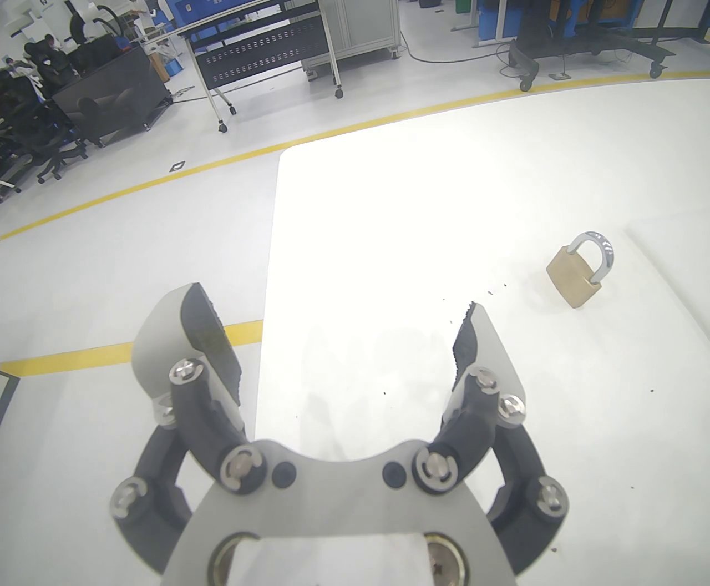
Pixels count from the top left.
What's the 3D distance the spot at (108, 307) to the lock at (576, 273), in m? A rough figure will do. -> 1.85 metres
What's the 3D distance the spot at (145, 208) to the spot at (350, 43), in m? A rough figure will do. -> 2.21 metres
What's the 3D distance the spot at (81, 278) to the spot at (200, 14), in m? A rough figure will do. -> 1.92 metres
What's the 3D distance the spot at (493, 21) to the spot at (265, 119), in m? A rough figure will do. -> 2.23 metres
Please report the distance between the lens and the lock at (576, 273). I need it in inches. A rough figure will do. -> 8 inches
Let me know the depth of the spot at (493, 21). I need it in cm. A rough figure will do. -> 217 centimetres
